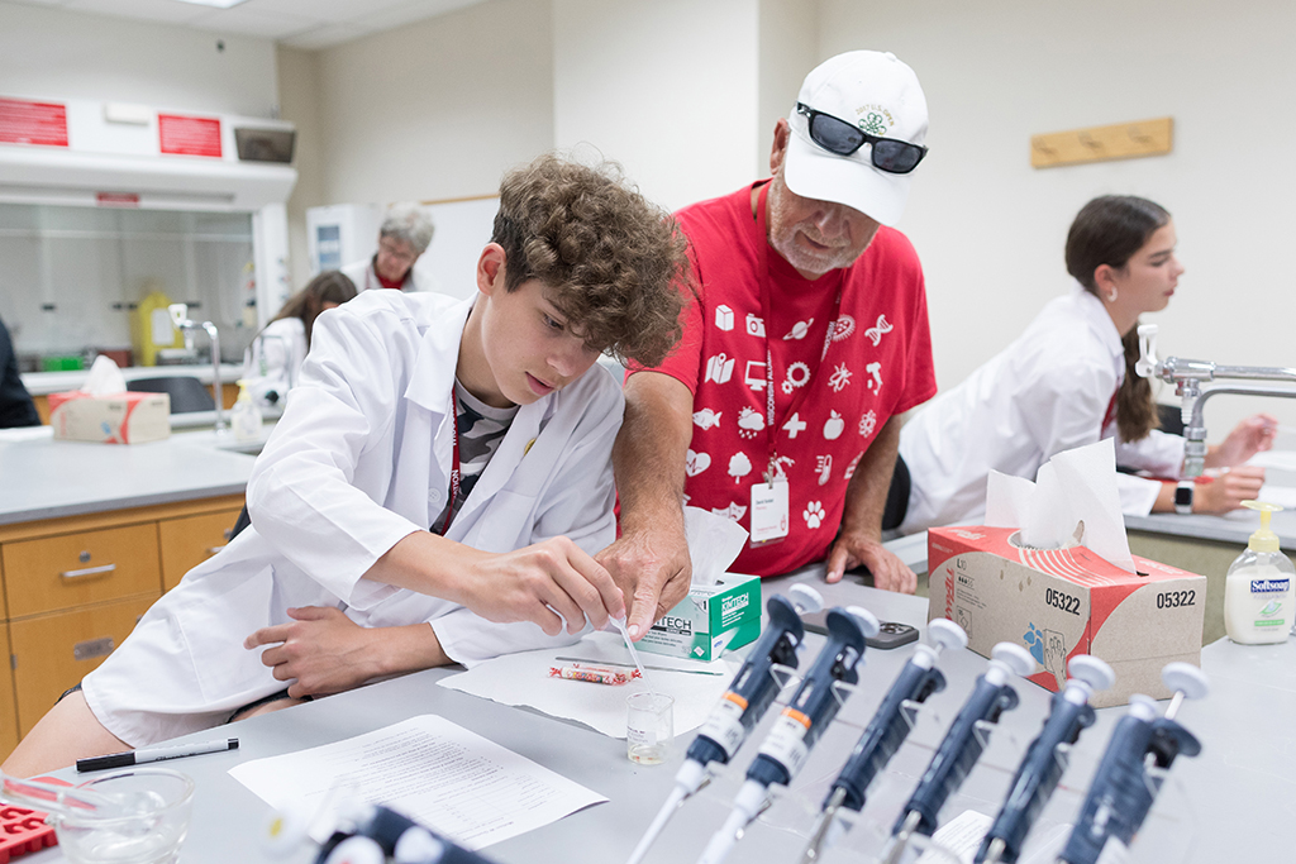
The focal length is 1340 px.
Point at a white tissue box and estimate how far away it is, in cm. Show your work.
Position in the image: (1067, 607)
Edge pixels: (929, 569), (1199, 644)
Apparent span = sqrt((1199 - 929)**2 + (644 - 569)**2) = 280 px
Actual span ~ 26.1 cm
Distance from the camera = focal length * actual span / apparent span = 1340 * 26.1 / 280 = 124.9 cm
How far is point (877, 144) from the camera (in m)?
1.50
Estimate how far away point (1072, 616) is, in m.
1.23
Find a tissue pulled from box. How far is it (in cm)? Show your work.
Position in the image: (1066, 504)
Edge pixels: (985, 495), (1123, 515)
Apparent span = sqrt((1123 - 985)**2 + (515 - 495)**2) = 139 px
Actual span ~ 13.9 cm
Distance from the camera = focal length * actual span / apparent span = 1340 * 13.9 / 139 = 134.0 cm
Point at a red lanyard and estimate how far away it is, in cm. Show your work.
Position in the image: (768, 357)
Edge pixels: (768, 185), (781, 473)
Apparent span = sqrt((781 - 768)**2 + (473 - 185)**2) = 288 px
Actual span ~ 35.9 cm
Distance from the camera = focal length * actual span / apparent span = 1340 * 35.9 / 288 = 167.0 cm
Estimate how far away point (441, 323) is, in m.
1.44
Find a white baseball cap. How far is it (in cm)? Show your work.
Position in the image: (867, 109)
Edge pixels: (841, 203), (875, 51)
Apparent span = sqrt((875 - 841)**2 + (203 - 51)**2) = 156 px
Actual span ~ 17.4 cm
Distance from the camera = focal length * actual span / apparent span = 1340 * 17.4 / 156 = 149.5 cm
